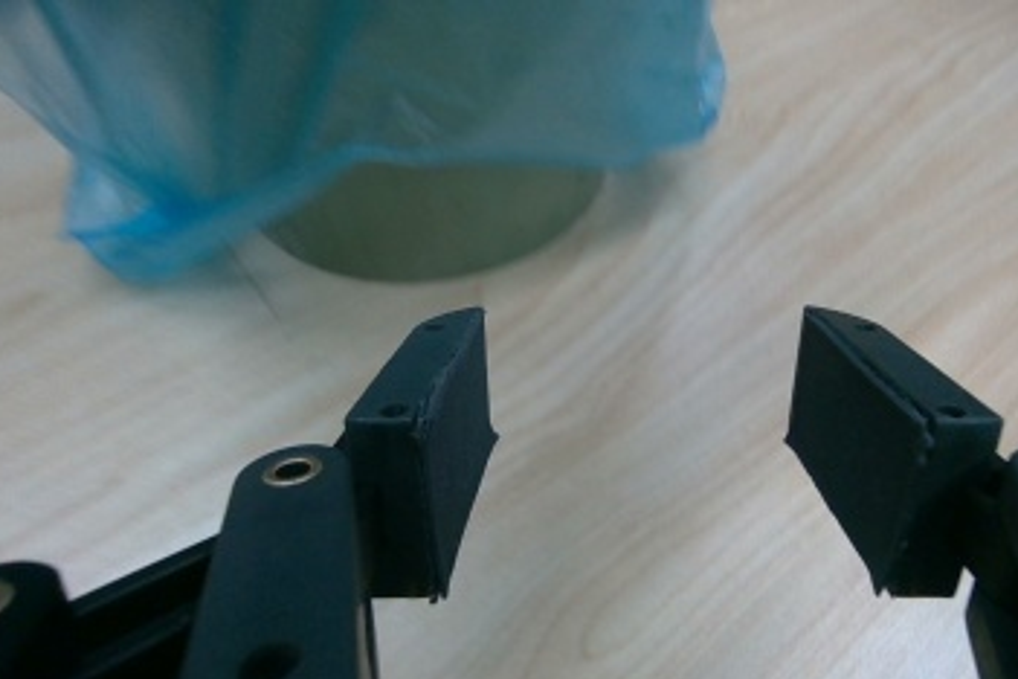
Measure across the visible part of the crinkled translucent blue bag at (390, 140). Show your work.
Real size ≈ 20.8 cm
Edges: (62, 140), (694, 140)
Apparent size = 694 - 62 = 632 px
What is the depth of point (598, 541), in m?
0.187
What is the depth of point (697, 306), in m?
0.243
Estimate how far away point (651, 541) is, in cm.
18.8
